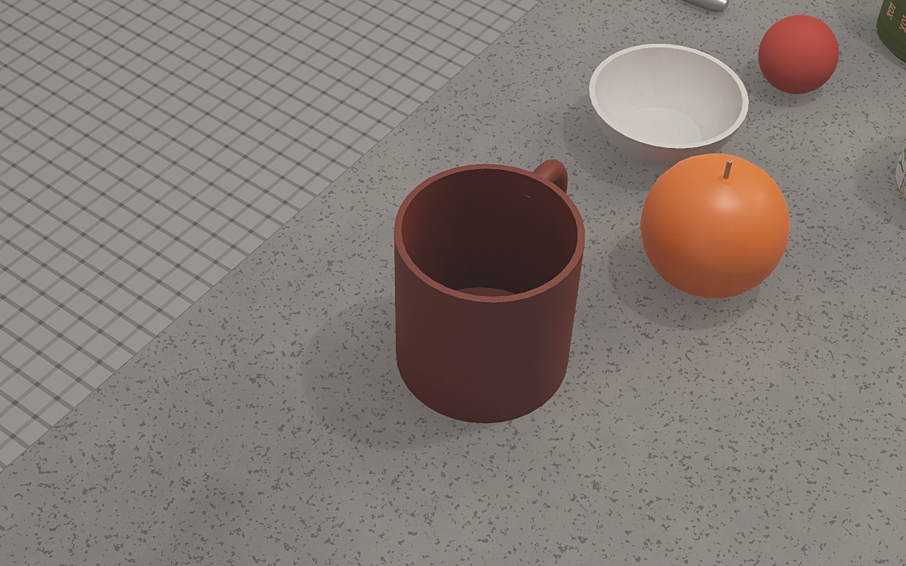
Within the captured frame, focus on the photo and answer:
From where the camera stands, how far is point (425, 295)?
547 mm

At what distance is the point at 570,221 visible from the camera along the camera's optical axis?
57.3cm

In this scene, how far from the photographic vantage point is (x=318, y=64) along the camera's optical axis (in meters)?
1.823

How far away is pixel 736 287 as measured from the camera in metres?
0.619

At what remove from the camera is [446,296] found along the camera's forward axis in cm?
53.9

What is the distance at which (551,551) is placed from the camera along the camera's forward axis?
555 mm

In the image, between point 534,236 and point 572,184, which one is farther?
point 572,184

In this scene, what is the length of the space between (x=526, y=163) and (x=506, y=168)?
0.406ft

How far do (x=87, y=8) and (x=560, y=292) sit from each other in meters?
1.506

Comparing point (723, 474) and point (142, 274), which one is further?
point (142, 274)

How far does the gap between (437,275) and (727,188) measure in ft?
0.453

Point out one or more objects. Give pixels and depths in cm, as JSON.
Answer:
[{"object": "bowl", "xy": [667, 102], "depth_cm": 73.3}]

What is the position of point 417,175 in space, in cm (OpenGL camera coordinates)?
(-1.8, 5.6, -70.0)

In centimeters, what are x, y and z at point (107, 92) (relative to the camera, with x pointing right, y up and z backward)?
(-45.4, 25.1, -177.6)

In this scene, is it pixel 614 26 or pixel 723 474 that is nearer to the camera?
pixel 723 474

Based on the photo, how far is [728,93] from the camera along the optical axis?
71.3 cm

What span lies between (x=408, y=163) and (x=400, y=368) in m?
0.140

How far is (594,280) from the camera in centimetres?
65.4
